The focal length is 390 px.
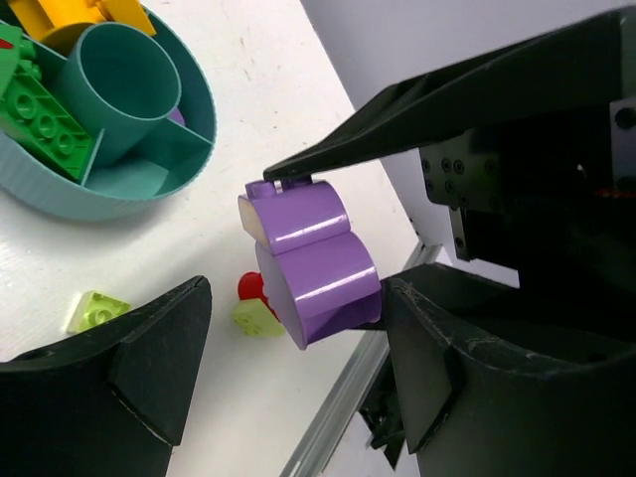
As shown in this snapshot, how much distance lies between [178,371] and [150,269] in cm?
25.4

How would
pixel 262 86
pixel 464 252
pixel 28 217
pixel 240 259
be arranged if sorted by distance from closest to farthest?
pixel 464 252 → pixel 28 217 → pixel 240 259 → pixel 262 86

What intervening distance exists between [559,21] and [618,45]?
526 mm

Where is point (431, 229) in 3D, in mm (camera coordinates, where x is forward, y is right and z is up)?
(748, 233, 25)

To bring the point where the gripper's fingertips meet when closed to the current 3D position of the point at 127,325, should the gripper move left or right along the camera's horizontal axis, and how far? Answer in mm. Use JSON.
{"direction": "left", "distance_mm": 39}

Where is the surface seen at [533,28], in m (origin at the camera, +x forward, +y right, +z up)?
(0.511, 0.295, 0.283)

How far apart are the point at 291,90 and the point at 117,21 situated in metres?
0.303

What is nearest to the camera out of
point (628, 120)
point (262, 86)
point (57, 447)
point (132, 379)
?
point (57, 447)

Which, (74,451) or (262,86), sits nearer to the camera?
(74,451)

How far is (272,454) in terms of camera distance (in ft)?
1.317

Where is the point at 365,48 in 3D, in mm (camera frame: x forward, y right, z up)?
(622, 88, 311)

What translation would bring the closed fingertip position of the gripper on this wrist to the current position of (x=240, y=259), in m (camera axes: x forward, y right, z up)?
(0.267, -0.069, -0.002)

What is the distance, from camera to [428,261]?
723 millimetres

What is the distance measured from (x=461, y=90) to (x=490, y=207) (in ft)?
0.193

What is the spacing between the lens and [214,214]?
40.3 centimetres

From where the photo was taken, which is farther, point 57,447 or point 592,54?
point 592,54

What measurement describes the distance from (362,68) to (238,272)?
425mm

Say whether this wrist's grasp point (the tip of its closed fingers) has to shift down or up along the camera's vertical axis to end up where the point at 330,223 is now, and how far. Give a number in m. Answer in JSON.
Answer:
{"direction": "up", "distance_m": 0.024}

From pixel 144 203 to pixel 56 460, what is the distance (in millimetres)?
219

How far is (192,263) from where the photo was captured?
37.4 cm

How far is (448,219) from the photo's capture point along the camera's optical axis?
2.372ft

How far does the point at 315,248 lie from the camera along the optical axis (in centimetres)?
14.2

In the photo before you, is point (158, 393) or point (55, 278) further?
point (55, 278)

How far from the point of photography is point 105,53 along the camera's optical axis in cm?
25.1

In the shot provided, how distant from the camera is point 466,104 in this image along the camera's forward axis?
12.0cm

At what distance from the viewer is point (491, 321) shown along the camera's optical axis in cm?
14.2

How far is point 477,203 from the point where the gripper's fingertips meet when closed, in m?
0.085
